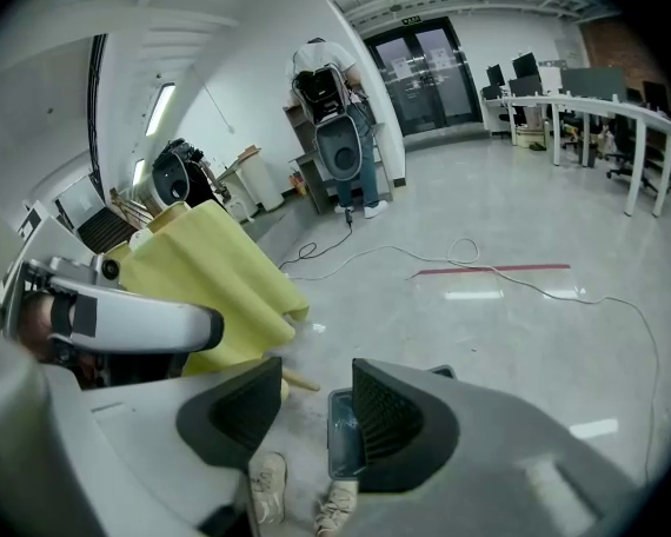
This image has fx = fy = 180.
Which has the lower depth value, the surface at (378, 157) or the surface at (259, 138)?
The surface at (378, 157).

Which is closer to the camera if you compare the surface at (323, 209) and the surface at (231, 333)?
The surface at (231, 333).

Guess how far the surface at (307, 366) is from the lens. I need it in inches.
28.0 inches.

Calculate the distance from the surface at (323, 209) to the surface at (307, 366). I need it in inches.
70.4 inches.

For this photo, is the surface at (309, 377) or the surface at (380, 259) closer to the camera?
The surface at (309, 377).

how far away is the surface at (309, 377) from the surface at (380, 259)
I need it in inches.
30.1 inches.

